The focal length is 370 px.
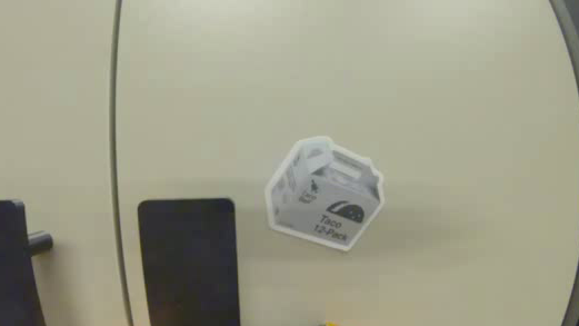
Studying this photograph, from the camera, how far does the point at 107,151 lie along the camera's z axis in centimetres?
13.3

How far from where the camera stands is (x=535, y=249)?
16.0 cm

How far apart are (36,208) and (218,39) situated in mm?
116

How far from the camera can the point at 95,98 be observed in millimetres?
133

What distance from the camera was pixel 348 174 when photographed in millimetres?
147

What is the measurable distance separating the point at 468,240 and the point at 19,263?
0.623 ft

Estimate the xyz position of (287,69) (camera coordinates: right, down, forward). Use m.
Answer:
(0.000, -0.045, 0.146)

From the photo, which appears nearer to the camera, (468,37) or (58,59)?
(58,59)

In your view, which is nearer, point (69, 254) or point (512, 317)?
point (69, 254)

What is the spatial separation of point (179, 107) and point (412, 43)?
11.2cm

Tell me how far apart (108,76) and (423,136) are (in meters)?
0.141

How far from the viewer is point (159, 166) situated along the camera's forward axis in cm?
13.6

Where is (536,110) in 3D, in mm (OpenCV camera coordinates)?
(139, -36, 163)

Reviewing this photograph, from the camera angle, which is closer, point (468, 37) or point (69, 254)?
point (69, 254)

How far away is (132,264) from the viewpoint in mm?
132

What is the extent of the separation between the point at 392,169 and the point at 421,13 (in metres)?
0.091

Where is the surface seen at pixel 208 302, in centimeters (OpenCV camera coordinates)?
(-2.5, 5.1, 10.5)

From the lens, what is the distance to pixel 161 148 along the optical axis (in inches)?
5.37

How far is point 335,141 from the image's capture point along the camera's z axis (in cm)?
14.7

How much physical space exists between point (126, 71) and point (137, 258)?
9.0cm

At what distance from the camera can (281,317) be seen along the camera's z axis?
141 mm
